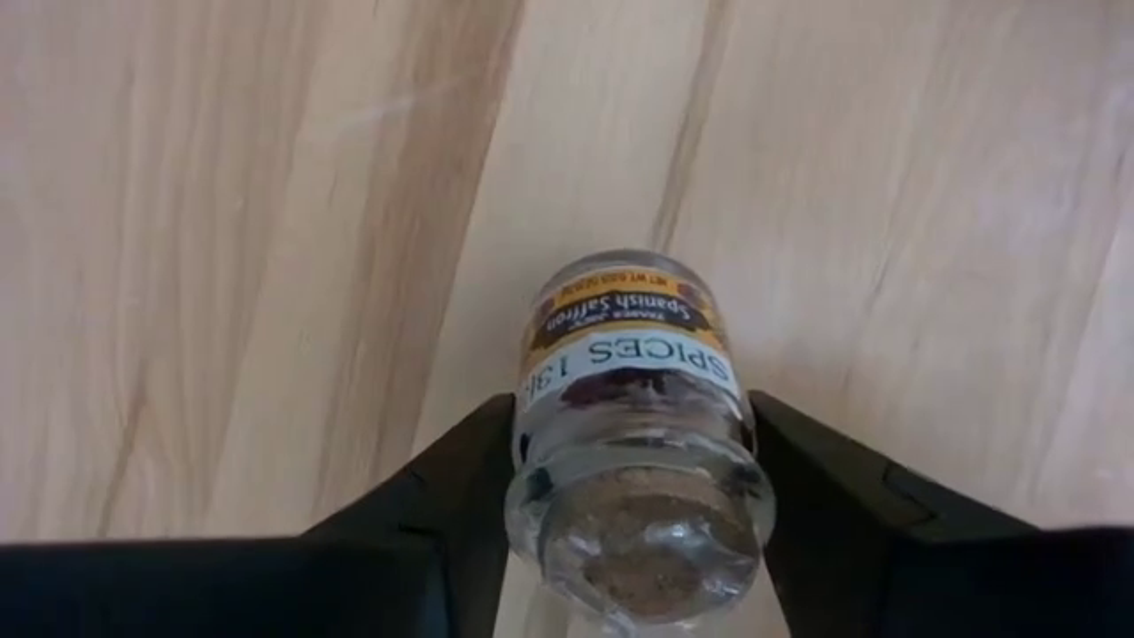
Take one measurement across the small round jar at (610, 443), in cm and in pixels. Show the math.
Actual size ≈ 3.5 cm
Edges: (512, 443), (755, 443)
Size in pixels = 755 - 512 = 243 px
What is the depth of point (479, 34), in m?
0.13
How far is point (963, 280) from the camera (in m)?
0.12
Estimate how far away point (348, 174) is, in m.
0.13
